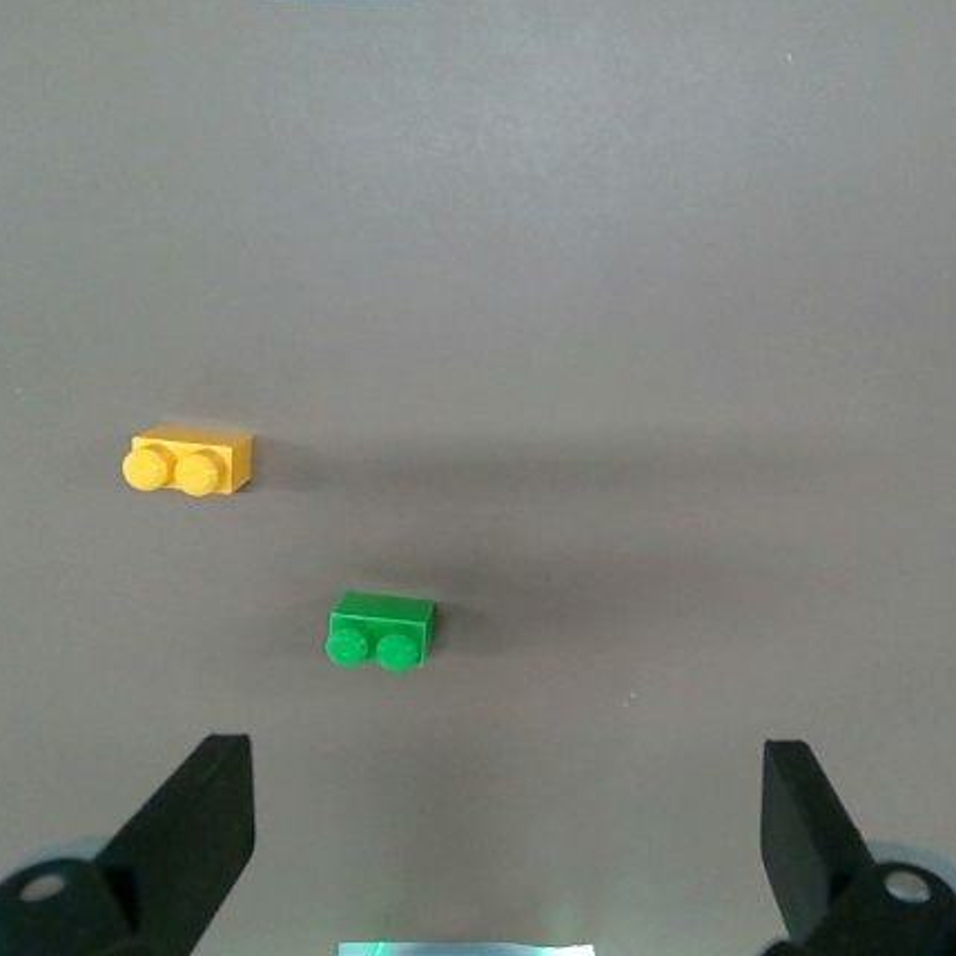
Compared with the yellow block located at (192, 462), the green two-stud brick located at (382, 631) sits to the right in the photo.
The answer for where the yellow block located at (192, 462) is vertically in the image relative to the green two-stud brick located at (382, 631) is up.
